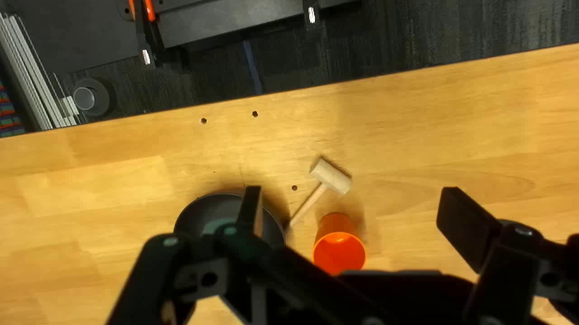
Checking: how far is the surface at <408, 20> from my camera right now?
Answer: About 1177 mm from the camera.
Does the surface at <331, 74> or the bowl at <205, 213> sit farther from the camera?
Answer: The surface at <331, 74>.
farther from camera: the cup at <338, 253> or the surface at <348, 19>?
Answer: The surface at <348, 19> sits farther back.
